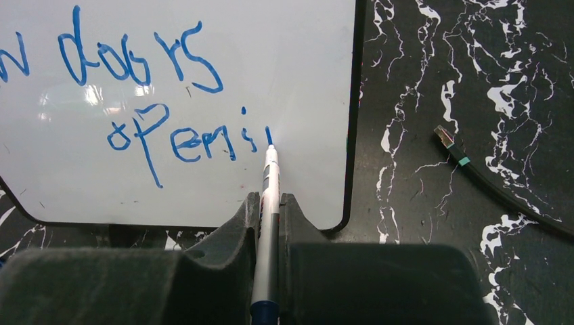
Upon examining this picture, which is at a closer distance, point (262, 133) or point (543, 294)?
point (262, 133)

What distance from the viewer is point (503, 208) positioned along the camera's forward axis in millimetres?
261

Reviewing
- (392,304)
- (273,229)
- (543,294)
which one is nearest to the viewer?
(392,304)

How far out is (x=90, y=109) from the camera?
0.206 m

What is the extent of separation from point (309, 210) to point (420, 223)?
4.21 inches

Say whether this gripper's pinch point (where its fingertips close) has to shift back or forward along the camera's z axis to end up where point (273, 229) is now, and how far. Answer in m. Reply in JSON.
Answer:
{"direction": "back", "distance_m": 0.041}

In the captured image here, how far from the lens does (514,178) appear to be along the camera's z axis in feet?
0.887

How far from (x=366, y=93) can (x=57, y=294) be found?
32.7 cm

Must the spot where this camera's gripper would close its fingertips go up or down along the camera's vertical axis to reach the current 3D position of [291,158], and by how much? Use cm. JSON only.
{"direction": "up", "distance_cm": 2.3}

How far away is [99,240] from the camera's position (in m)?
0.288

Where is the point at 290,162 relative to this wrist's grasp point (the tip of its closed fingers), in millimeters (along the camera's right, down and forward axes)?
(10, -20, 65)

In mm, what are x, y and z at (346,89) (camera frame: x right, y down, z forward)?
(37, -48, 182)

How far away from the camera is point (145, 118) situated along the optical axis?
20.6 centimetres

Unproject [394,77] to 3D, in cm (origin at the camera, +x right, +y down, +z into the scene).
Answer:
(12.0, -9.8, 32.7)

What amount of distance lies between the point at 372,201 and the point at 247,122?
146mm

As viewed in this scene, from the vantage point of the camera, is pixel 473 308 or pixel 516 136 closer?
pixel 473 308

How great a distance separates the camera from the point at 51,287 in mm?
31

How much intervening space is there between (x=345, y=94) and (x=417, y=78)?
18.4 centimetres

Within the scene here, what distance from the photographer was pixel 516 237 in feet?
0.824

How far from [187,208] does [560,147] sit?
350 millimetres

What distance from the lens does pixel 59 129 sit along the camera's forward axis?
0.218 meters

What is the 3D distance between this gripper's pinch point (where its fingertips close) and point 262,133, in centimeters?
6.8

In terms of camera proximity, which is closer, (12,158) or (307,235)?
(307,235)

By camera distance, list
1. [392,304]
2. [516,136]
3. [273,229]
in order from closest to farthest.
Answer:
[392,304] → [273,229] → [516,136]

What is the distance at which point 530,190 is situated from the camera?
0.265m

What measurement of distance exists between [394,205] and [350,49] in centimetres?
16.1

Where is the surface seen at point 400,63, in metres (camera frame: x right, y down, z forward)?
(0.129, -0.117, 0.334)
